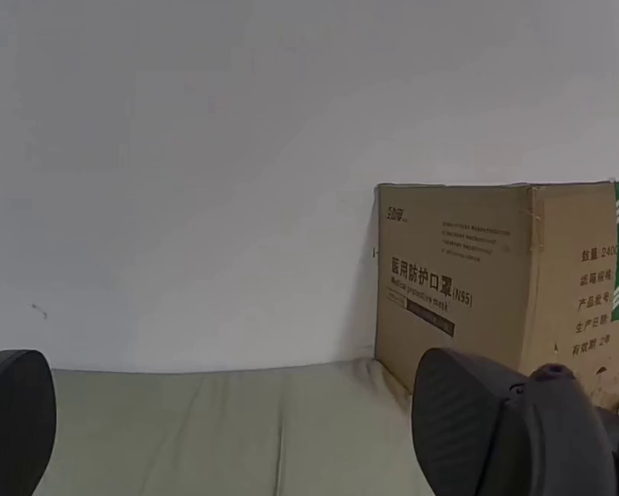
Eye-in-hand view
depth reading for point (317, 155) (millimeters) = 1138
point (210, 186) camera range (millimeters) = 1072
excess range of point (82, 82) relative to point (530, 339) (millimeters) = 291
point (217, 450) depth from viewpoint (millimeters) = 760
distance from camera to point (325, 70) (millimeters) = 1110
